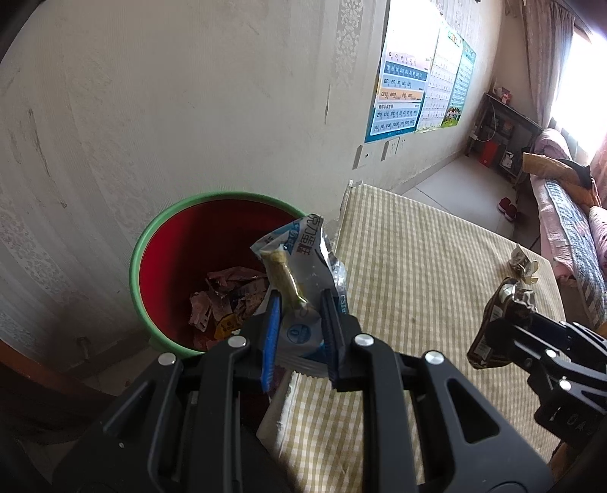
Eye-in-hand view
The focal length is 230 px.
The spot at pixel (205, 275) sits 15.5 inches from the camera.
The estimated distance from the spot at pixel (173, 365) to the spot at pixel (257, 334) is 1.4 inches.
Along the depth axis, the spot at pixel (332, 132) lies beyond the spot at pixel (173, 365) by 20.3 inches.
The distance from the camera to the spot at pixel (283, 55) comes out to 13.6 inches.
